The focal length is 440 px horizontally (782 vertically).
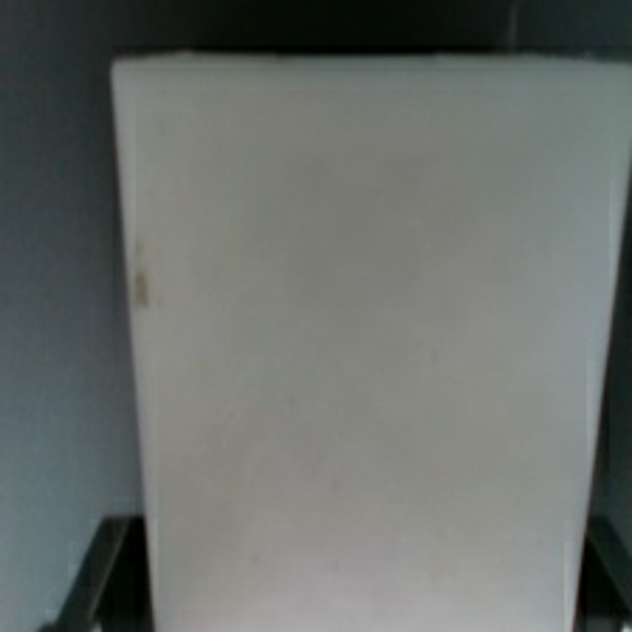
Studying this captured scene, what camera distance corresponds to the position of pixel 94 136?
9.3cm

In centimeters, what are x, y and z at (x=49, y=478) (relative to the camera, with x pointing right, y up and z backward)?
(-6.2, -2.2, -10.3)

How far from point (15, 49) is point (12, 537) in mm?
62

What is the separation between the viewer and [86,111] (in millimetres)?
92

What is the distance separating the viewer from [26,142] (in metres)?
0.092

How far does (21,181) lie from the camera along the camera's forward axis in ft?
0.304

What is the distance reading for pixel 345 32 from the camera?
94 millimetres

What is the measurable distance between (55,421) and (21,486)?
0.013 meters

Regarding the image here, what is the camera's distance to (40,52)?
90 mm

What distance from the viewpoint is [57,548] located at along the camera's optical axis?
106 millimetres

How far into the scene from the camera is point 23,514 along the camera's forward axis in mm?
104

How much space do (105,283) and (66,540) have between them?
3.8 centimetres

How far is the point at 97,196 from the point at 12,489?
0.146 feet

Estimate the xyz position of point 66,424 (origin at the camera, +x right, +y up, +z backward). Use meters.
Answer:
(-0.057, -0.014, -0.101)

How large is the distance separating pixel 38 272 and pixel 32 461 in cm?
2.5

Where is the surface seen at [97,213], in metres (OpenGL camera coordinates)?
(-0.047, 0.012, -0.095)

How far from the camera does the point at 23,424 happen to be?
3.94 inches
